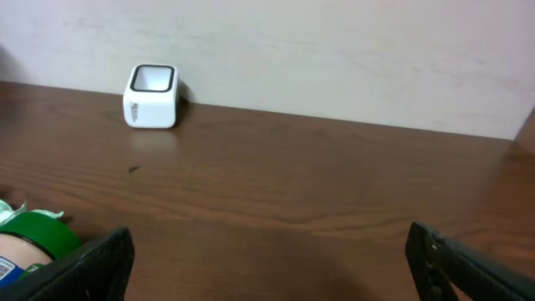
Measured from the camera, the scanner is 0.47 m away.
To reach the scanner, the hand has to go left.
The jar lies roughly 0.21 m from the fingertips.
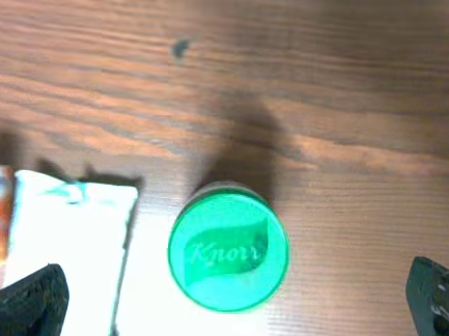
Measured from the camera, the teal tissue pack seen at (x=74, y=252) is 0.24 m away.
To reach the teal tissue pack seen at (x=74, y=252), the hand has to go left.
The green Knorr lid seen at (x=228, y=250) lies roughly 0.08 m from the fingertips.
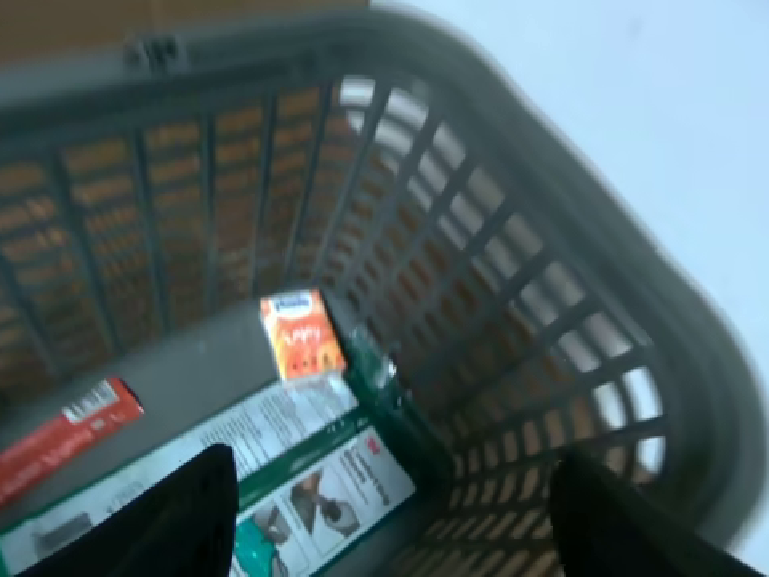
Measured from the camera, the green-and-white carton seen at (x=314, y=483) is 0.38 m away.
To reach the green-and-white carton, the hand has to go left.
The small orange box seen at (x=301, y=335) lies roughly 0.32 m from the fingertips.
